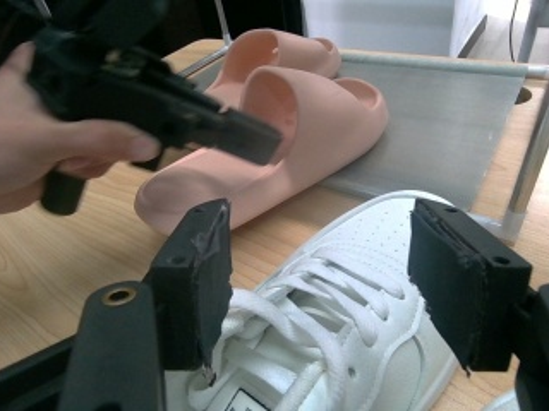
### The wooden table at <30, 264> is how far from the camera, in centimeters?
It's roughly 31.9 cm from the lens.

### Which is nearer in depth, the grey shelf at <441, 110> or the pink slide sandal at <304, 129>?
It looks like the pink slide sandal is nearer.

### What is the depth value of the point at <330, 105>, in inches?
The camera is 11.8 in from the point at <330, 105>.

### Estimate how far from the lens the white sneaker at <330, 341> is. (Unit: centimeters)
12.1 cm or so.

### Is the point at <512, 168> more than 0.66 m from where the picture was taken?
No

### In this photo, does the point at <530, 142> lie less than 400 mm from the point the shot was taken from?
Yes

